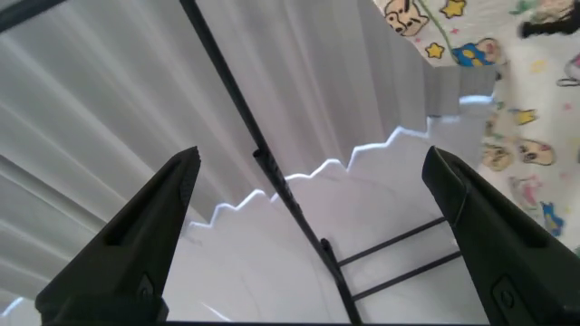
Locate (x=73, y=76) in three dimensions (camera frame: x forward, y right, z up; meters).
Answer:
(0.935, -0.695, 0.285)

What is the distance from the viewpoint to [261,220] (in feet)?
4.640

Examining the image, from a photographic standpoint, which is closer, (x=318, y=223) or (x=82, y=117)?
(x=82, y=117)

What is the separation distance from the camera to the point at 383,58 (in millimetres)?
1190

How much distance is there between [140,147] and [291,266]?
2.532 ft

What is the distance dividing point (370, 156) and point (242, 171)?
63.0 cm

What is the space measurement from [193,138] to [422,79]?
3.280 ft

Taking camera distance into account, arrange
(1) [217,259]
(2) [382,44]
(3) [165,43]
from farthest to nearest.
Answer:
(1) [217,259], (2) [382,44], (3) [165,43]

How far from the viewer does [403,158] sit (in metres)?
1.379

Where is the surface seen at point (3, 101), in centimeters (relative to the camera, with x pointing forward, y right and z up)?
(90.9, -89.8, 19.7)

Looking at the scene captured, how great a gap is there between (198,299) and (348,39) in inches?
48.12

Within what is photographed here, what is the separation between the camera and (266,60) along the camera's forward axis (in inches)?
43.05

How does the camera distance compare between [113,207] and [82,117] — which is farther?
[113,207]

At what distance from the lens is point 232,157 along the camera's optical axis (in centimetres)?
133.6

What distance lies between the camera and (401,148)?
1.420 m

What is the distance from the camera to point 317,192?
1.421m

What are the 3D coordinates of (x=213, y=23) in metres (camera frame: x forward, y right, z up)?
(0.969, -0.250, 0.470)

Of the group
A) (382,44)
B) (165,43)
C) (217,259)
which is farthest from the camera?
(217,259)

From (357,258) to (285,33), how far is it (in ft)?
2.901

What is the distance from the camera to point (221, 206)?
1527mm

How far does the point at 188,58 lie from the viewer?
3.327ft

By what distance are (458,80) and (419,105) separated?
0.204 m

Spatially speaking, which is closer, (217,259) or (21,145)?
(21,145)
